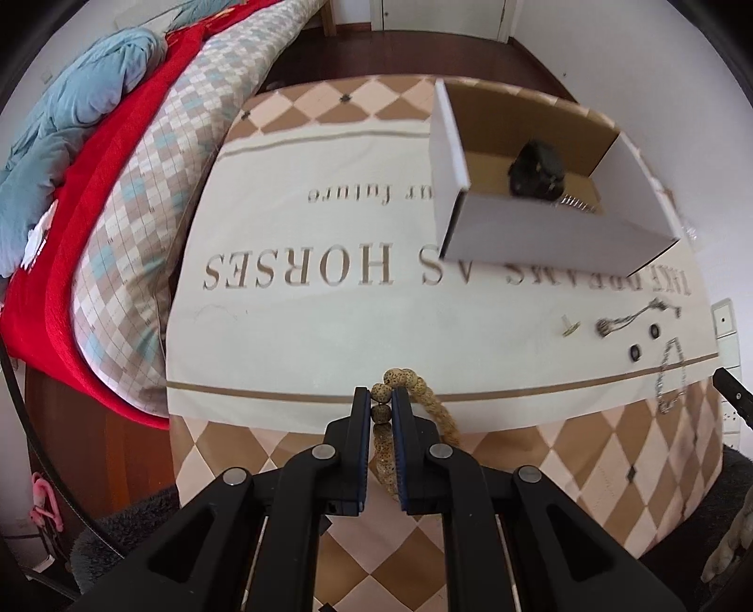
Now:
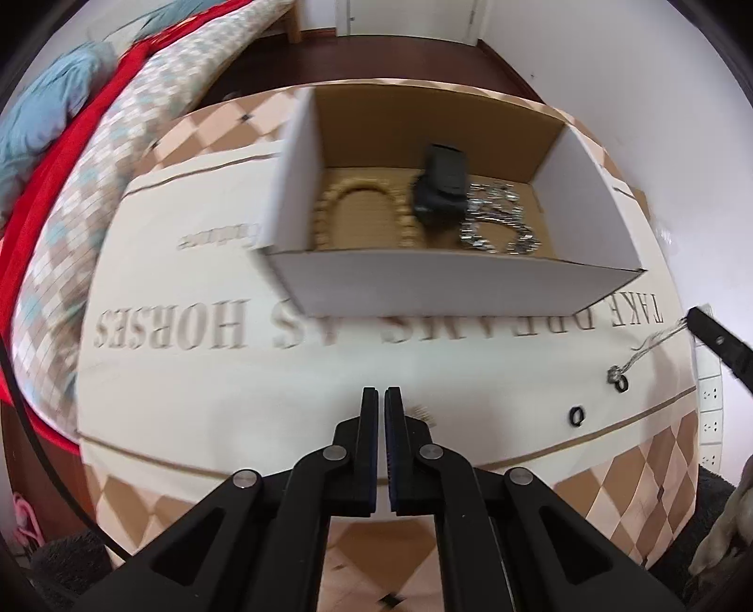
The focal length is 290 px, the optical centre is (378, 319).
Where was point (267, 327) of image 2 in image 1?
[414, 267]
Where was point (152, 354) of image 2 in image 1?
[286, 290]
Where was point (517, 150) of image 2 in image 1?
[583, 149]
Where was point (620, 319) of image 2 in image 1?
[659, 285]
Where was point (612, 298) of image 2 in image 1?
[653, 268]
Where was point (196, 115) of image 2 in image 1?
[286, 92]
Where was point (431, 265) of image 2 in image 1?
[561, 218]
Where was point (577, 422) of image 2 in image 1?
[635, 358]
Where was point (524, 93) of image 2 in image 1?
[559, 92]
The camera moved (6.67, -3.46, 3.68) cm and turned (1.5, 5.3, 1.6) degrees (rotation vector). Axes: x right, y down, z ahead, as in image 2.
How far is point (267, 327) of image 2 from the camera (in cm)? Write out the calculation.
Same point in image 1: (414, 267)
Lens distortion: small
With the camera's turn undone = (414, 267) rotated by (-1.5, -5.3, -1.6) degrees = (386, 275)
Parallax in x = 386 − 267 = 119 px
Pixels from centre = 386 − 378 = 8 px
Depth = (focal length × move right − pixels from centre × move ahead) ÷ parallax = (290 × 6.67 − 8 × 3.68) ÷ 119 = (1934.3 − 29.44) ÷ 119 = 1904.86 ÷ 119 = 16.0 cm
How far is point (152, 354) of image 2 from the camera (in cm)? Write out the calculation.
Same point in image 1: (286, 290)
Lens distortion: too large to triangulate
Depth by eye ≈ 14.4 cm
